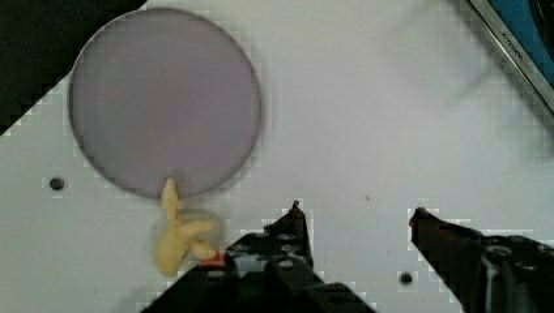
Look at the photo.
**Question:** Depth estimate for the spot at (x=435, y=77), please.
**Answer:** Estimated at 52.6 cm.

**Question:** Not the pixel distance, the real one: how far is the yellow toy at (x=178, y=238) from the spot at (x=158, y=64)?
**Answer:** Straight line: 21.4 cm.

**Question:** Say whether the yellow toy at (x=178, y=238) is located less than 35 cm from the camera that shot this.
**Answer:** no

